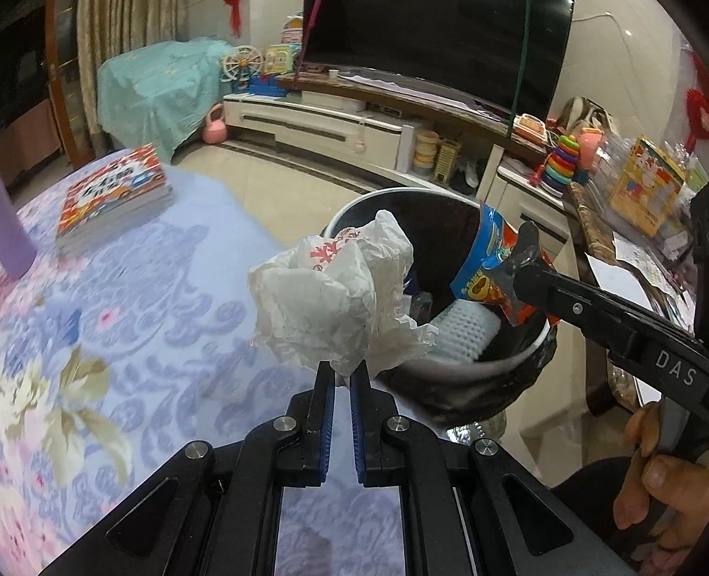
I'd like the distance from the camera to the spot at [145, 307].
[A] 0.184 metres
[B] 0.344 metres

A

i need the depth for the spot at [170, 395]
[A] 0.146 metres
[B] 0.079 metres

A

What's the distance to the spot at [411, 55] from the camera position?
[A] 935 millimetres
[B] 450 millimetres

A

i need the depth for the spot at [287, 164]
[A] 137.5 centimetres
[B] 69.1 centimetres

A

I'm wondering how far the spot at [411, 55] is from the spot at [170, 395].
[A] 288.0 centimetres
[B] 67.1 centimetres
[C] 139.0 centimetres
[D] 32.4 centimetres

C

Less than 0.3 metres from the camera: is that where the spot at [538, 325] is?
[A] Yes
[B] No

A

